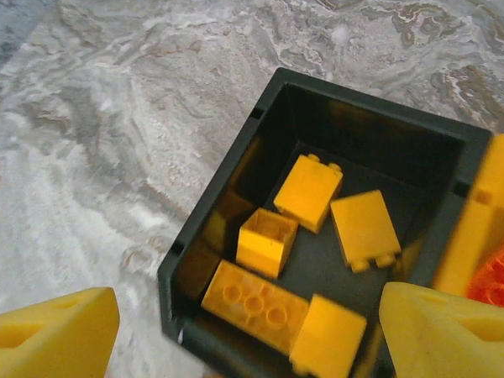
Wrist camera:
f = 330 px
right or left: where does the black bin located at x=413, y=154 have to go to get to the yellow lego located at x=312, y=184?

Left

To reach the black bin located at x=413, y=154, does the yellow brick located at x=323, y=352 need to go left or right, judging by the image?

Right

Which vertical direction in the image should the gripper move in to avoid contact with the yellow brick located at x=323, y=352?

Up

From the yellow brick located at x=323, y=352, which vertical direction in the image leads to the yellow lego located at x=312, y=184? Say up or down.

Up

